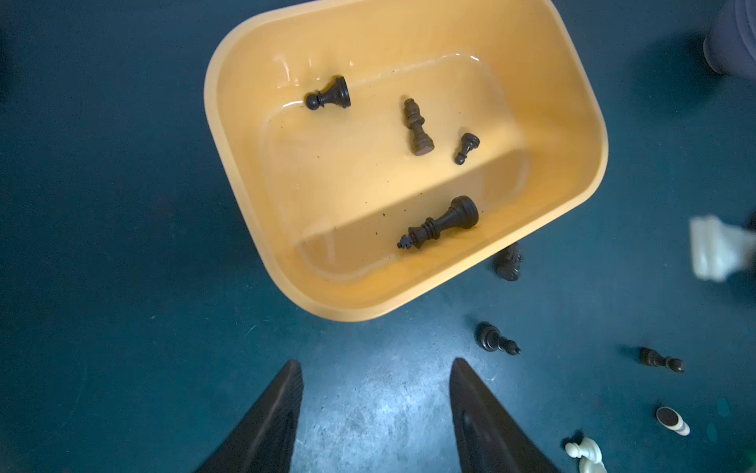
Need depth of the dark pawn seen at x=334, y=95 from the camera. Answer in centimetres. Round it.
20
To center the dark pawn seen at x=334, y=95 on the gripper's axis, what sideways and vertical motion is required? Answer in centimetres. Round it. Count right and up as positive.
(-3, 8)
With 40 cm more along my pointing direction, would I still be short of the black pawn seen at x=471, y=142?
No.
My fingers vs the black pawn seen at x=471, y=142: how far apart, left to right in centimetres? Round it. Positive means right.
8
